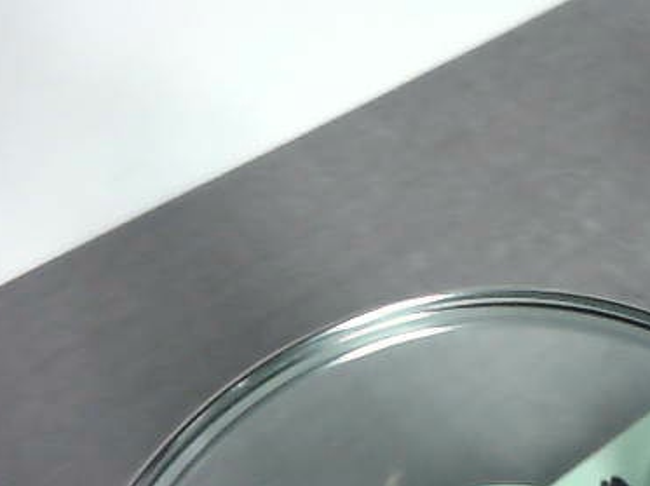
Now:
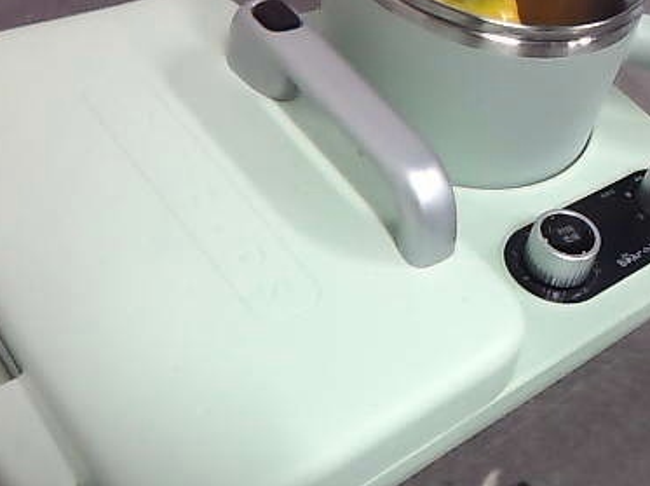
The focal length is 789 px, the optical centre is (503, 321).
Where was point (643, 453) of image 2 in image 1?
out of view
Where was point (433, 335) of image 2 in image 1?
out of view
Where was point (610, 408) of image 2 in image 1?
out of view
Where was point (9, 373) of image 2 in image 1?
out of view
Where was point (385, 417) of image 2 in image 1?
out of view
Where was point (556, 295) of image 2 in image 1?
out of view
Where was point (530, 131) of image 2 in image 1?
out of view
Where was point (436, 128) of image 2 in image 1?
out of view
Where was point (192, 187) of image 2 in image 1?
out of view
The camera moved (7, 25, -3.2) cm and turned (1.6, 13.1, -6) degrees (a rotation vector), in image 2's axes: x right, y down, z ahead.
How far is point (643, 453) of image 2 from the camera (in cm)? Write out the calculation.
In image 1: out of view, so can't triangulate
Depth by eye: about 39.5 cm
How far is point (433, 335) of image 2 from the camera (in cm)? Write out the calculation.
In image 1: out of view, so can't triangulate
Depth by eye: about 29.6 cm
